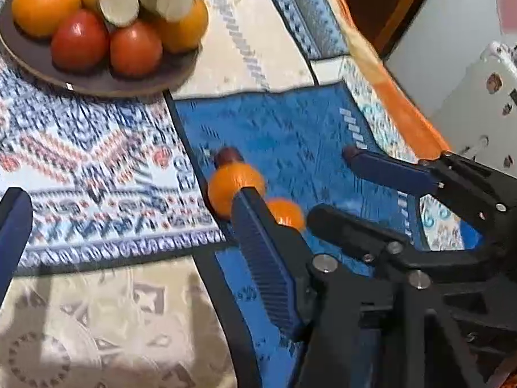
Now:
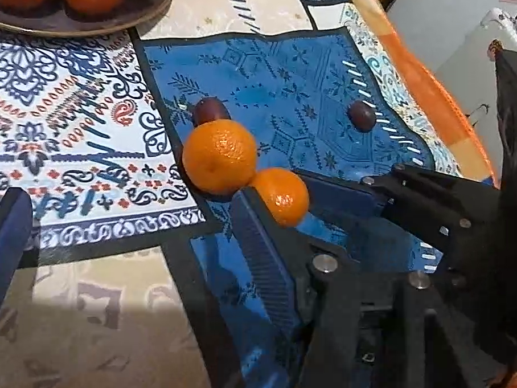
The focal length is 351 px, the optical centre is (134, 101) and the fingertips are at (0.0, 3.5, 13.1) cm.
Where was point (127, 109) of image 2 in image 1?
[164, 155]
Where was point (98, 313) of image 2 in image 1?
[149, 304]
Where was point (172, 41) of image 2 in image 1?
[197, 99]
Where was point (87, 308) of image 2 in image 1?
[140, 300]
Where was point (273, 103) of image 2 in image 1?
[278, 148]
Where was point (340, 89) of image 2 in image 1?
[336, 134]
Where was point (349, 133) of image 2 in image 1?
[343, 171]
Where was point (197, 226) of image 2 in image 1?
[219, 243]
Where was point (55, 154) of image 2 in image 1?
[112, 188]
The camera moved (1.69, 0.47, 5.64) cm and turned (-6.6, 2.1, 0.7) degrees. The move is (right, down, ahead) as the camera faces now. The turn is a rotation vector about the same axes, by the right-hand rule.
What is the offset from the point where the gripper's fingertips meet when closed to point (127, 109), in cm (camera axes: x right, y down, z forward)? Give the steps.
In image 1: (164, 155)
Lens distortion: small
Corrected for the turn = (164, 155) rotated by (6.6, -2.1, -0.7) degrees = (151, 114)
Disparity in x = 151 - 127 = 24 px
Pixels from centre = 151 - 134 = 17 px
Depth = (focal length × move right - pixels from centre × move ahead) / disparity = (351 × 1.69 - 17 × 5.64) / 24 = (593.19 - 95.88) / 24 = 497.31 / 24 = 20.7 cm
Right of the camera = (x - centre x) × depth / focal length = (127 - 134) × 20.7 / 351 = -0.4 cm
Down from the camera = (y - centre y) × depth / focal length = (109 - 101) × 20.7 / 351 = 0.5 cm
From the fingertips = (right, down, depth) - fingertips = (-0.4, 0.5, 20.7) - (0.0, 3.5, 13.1) = (-0.4, -3.0, 7.6) cm
Between the fingers? no
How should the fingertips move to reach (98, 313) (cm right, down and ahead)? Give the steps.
In image 1: (149, 304)
Lens distortion: significant, but it mostly cancels in the depth
Corrected for the turn = (149, 304) rotated by (6.6, -2.1, -0.7) degrees = (138, 253)
Disparity in y = 253 - 313 = -60 px
Pixels from centre = 253 - 101 = 152 px
Depth = (focal length × move down - pixels from centre × move ahead) / disparity = (351 × 0.47 - 152 × 5.64) / (-60) = (164.97 - 857.28) / (-60) = -692.31 / (-60) = 11.5 cm
Right of the camera ≈ -1.3 cm
Down from the camera ≈ 8.0 cm
From the fingertips = (right, down, depth) - fingertips = (-1.3, 8.0, 11.5) - (0.0, 3.5, 13.1) = (-1.3, 4.5, -1.6) cm
Between the fingers? no
